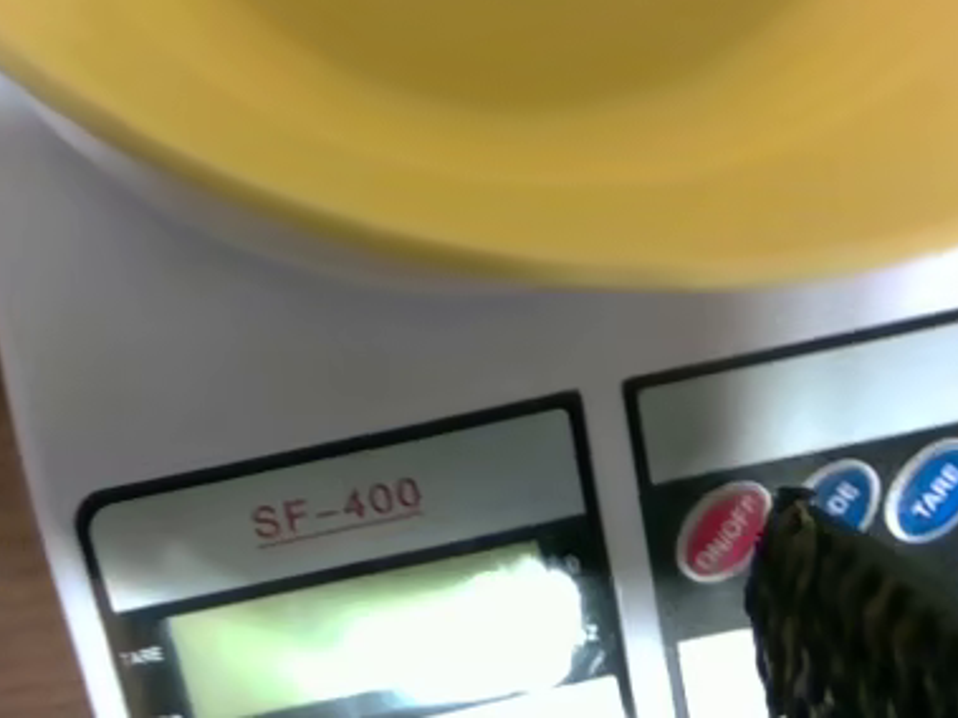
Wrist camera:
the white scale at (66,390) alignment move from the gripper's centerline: left by 0.04 meters; up by 0.01 meters
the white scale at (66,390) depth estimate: 0.11 meters
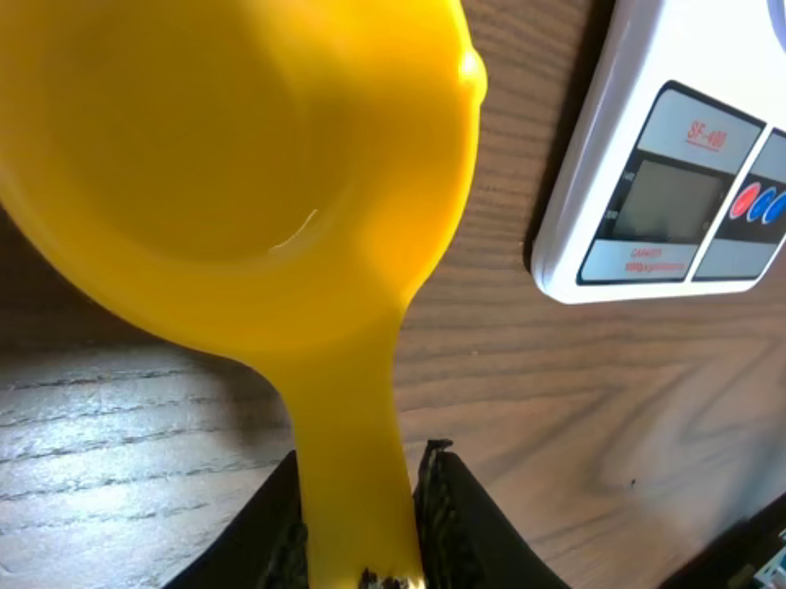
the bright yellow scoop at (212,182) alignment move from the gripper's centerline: left by 0.03 meters; up by 0.05 meters
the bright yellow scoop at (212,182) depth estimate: 0.09 meters
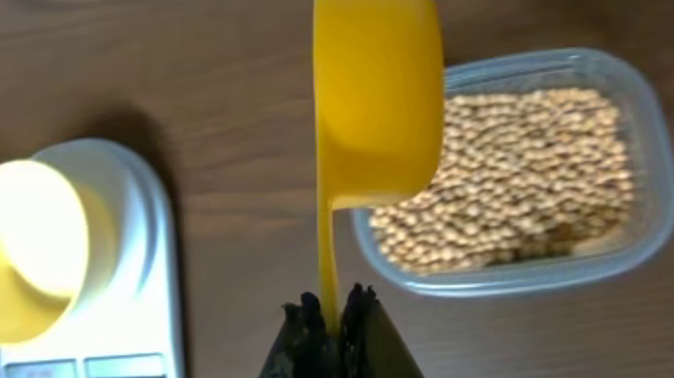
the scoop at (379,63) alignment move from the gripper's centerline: right by 0.01 meters; up by 0.04 meters
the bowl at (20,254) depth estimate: 0.41 meters
